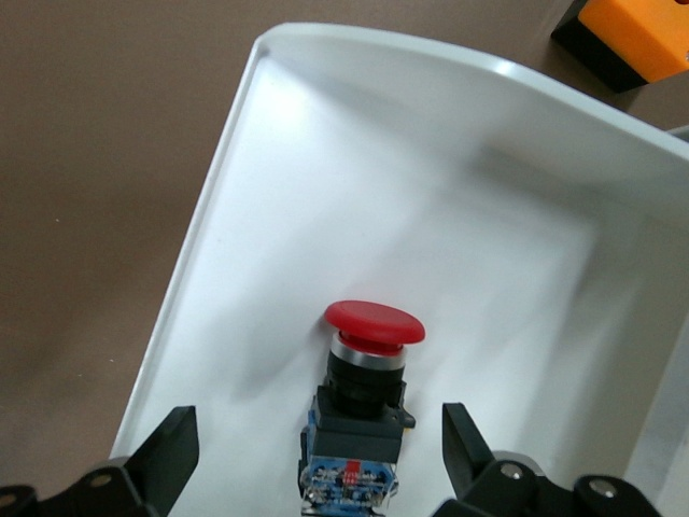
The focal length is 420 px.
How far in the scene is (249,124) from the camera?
0.524 feet

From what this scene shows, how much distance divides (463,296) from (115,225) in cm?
25.3

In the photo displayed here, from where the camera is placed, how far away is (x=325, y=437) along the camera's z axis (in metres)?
0.146

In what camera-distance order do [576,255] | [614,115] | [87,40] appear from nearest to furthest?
[614,115], [576,255], [87,40]

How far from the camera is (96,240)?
0.301 meters

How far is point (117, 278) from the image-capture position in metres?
0.306

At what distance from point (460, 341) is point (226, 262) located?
10.5cm

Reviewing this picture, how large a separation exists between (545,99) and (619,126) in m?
0.024

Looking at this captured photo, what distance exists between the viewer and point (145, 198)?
0.989ft

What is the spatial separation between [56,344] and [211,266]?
0.225 meters

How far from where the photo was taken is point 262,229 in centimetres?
16.4

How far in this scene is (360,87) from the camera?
0.536 feet

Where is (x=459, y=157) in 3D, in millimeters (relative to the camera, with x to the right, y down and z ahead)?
(47, -43, 175)

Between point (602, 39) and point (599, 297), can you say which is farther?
point (602, 39)

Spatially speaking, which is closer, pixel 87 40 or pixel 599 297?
pixel 599 297

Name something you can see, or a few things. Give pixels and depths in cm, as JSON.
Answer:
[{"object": "red-capped button", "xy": [365, 405], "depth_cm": 15.1}]

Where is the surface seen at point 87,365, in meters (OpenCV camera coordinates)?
(-0.195, 0.079, 0.311)

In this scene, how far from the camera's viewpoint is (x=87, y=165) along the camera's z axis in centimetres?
29.4
